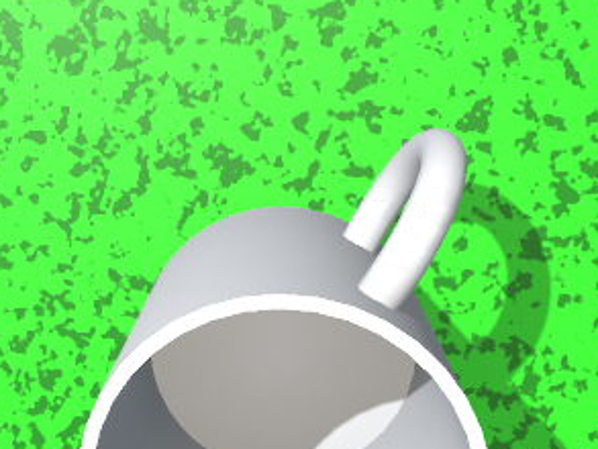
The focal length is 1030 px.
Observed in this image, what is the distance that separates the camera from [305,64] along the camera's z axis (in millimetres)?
289

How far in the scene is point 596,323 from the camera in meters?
0.304

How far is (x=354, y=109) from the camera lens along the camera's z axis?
0.291m

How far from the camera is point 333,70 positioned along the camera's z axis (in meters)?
0.289

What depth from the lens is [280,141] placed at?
0.961 feet

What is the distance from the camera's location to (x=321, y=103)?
0.291m

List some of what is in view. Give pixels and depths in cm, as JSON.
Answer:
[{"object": "mug", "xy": [288, 435], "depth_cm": 30.5}]
